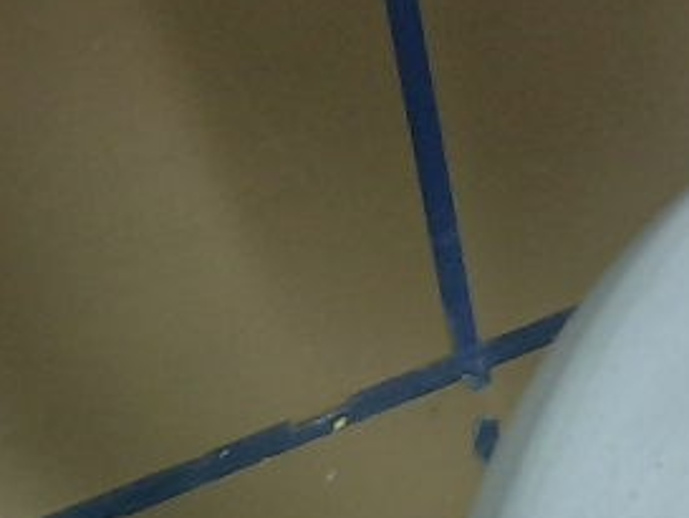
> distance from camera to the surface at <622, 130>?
38 centimeters
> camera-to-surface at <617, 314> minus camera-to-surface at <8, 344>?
-12 centimeters
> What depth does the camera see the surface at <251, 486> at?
36 centimeters
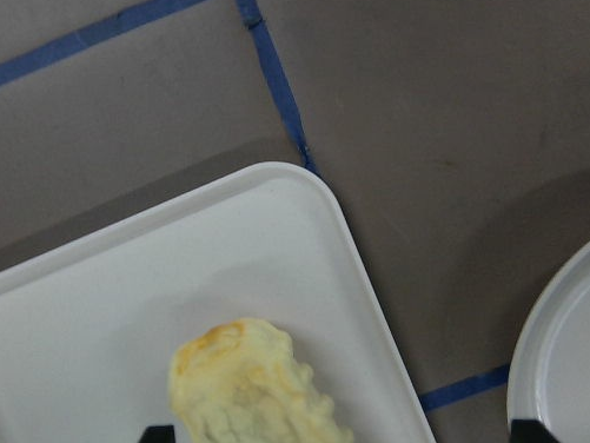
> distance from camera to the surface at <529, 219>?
27 centimeters
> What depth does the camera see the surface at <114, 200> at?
28 centimeters
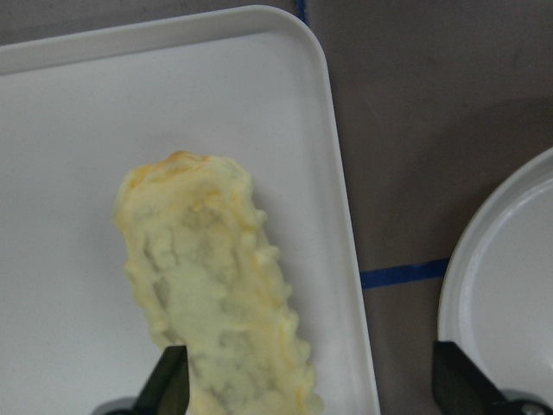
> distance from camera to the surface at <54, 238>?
21 centimeters
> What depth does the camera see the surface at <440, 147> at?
22 centimeters
